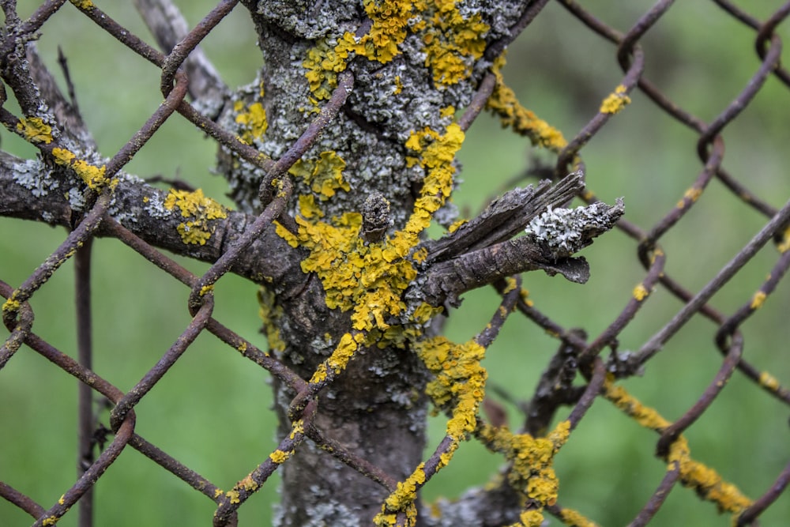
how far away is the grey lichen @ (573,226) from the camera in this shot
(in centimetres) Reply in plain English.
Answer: The photo places the grey lichen @ (573,226) at a depth of 36.1 centimetres.
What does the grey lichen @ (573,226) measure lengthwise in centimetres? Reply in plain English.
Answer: Based on the photo, the length of the grey lichen @ (573,226) is estimated at 3.3 centimetres.
